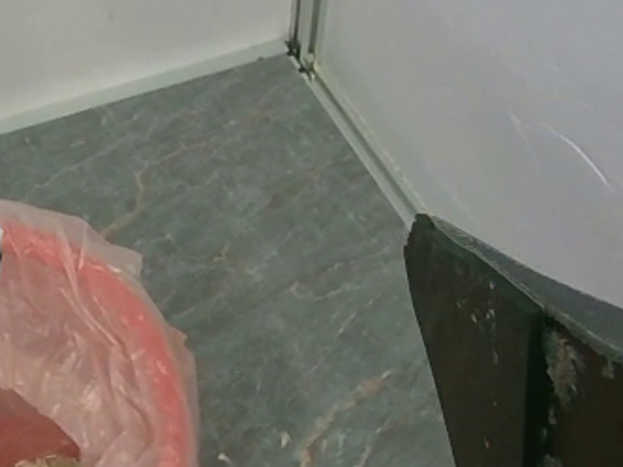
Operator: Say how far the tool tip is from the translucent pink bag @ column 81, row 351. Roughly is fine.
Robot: It's 28 cm.
